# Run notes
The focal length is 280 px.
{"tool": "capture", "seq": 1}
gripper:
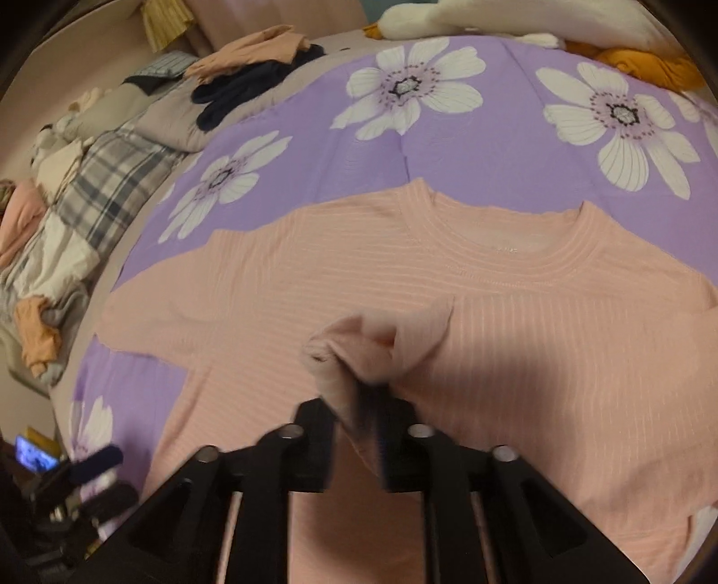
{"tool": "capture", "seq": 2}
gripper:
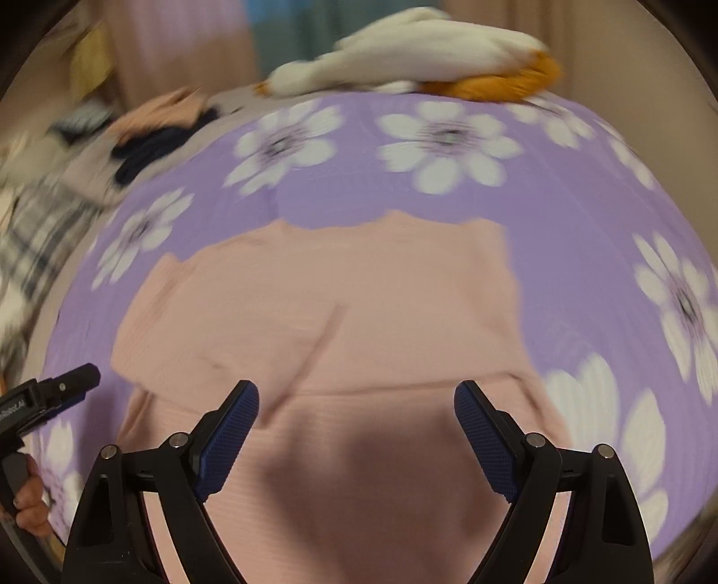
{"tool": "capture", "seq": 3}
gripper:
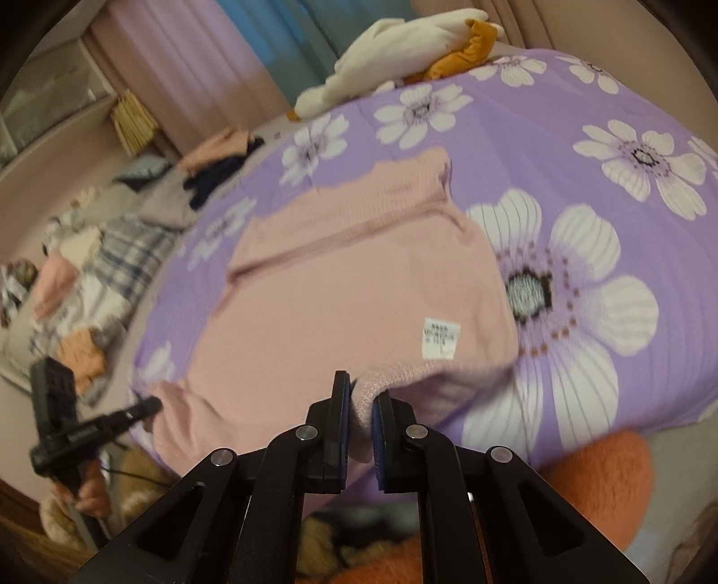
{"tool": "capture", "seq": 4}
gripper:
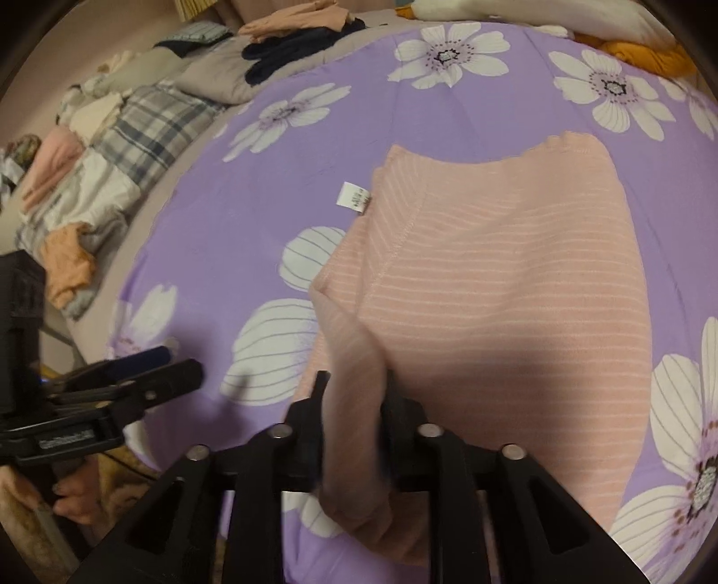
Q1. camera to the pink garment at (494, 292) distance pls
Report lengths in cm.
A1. 11.3

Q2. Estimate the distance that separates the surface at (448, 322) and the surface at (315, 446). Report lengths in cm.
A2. 7.6

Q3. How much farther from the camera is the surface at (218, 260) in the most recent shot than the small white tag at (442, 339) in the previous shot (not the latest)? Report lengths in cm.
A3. 6.6

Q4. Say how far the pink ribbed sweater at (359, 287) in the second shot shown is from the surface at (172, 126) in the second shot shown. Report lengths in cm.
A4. 65.4

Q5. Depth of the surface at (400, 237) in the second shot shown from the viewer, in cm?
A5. 26.8

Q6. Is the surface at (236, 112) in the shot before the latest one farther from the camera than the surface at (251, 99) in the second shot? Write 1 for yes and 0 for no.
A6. 1

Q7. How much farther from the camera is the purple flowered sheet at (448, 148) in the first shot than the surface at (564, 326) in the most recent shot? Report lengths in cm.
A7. 12.9

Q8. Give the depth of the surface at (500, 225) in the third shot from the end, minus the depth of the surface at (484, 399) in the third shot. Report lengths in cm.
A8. 9.1

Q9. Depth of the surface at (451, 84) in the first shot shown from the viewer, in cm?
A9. 25.5

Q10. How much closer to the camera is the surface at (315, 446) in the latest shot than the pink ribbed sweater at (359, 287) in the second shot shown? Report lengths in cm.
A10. 16.6

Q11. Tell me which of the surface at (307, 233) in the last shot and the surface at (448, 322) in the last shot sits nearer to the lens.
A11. surface at (448, 322) in the last shot

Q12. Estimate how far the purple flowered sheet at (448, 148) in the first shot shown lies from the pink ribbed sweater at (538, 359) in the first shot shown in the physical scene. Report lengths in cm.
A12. 20.4

